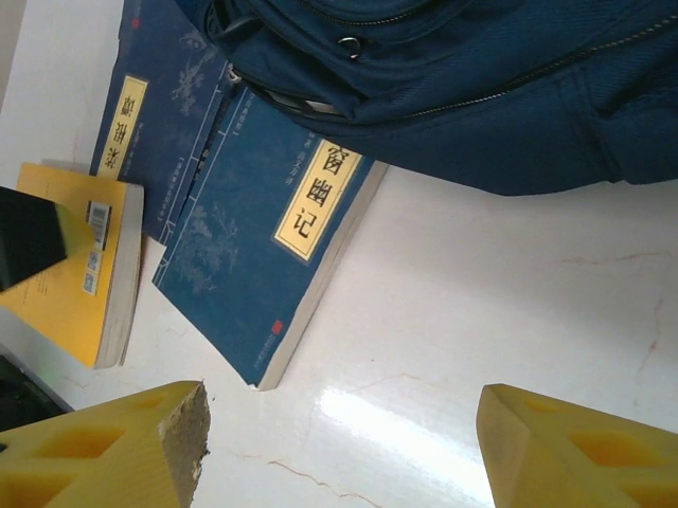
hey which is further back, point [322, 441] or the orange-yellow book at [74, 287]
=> orange-yellow book at [74, 287]
